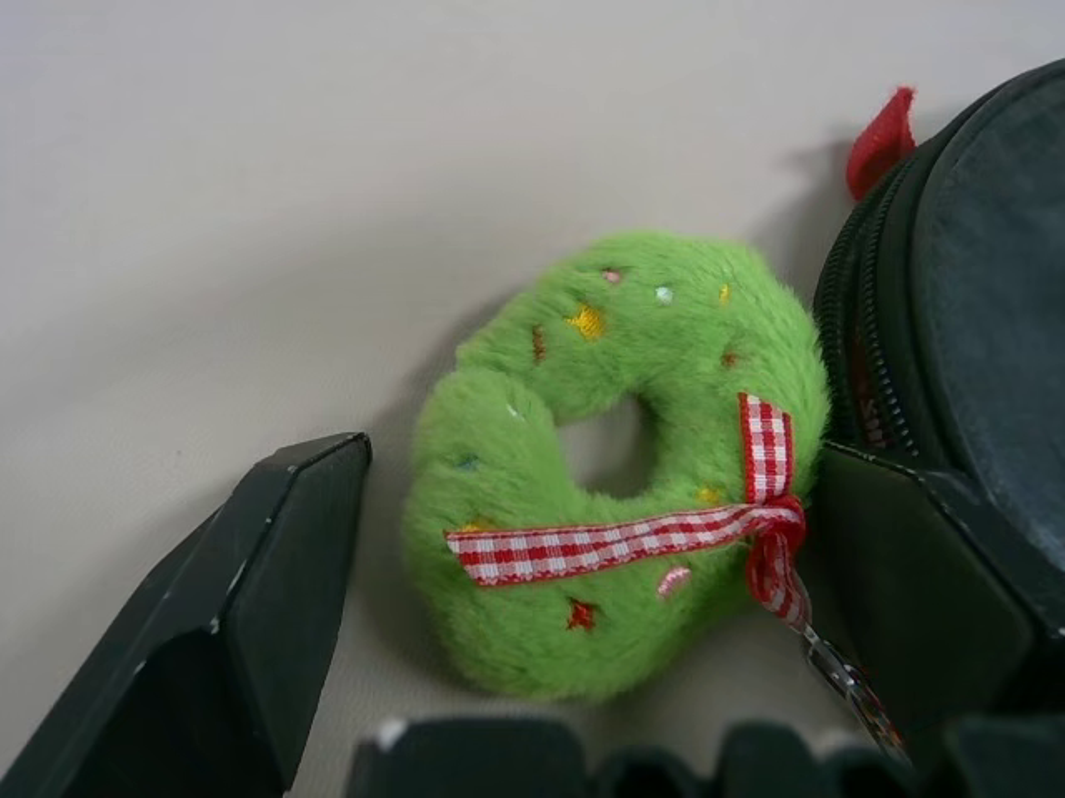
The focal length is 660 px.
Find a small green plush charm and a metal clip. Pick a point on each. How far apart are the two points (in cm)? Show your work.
Small green plush charm: at (563, 591), depth ≈ 8.3 cm
Metal clip: at (826, 660), depth ≈ 9.1 cm
Offset in the image plane ≈ 3.9 cm
Depth offset = 9.1 - 8.3 = 0.8 cm
Distance = √(offset in the image plane² + depth offset²) = √(3.9² + 0.8²) = 4.0 cm
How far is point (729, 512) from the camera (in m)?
0.089
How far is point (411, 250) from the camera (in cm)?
12.2
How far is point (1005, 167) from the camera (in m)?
0.114
